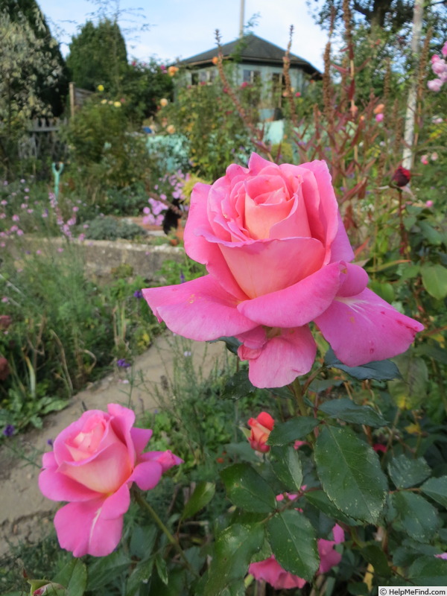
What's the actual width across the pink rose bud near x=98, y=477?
approximately 79 mm
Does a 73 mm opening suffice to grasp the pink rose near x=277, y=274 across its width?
no
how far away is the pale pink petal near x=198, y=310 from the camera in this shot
approximately 233 mm
